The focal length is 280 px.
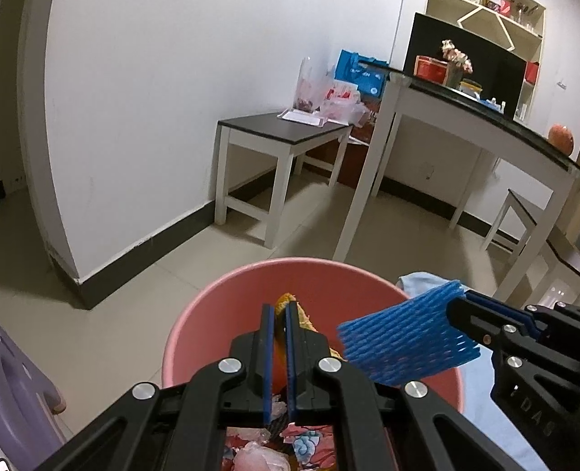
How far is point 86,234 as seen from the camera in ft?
1.970

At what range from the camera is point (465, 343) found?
133mm

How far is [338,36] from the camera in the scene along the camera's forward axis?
1.533 m

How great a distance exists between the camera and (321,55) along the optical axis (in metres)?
1.473

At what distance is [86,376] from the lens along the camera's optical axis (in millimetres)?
504

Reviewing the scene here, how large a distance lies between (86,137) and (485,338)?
746 millimetres

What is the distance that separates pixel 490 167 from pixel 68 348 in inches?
91.97

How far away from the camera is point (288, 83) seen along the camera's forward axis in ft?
4.265

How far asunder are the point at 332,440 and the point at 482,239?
1941 mm

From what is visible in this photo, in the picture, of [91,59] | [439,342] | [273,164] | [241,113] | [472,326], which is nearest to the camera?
[472,326]

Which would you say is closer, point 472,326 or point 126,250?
point 472,326

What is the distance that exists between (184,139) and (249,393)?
901mm

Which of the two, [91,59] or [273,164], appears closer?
[91,59]

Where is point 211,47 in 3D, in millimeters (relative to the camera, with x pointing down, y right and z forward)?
(-606, -245, 722)

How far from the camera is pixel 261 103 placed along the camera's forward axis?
1162 mm

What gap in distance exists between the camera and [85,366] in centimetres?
52.7

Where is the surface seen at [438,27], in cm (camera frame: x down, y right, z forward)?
(-115.7, 84.3, 106.3)

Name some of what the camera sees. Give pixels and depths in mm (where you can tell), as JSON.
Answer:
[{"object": "blue foam net", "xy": [407, 342]}, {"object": "pink bucket", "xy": [205, 326], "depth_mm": 207}]
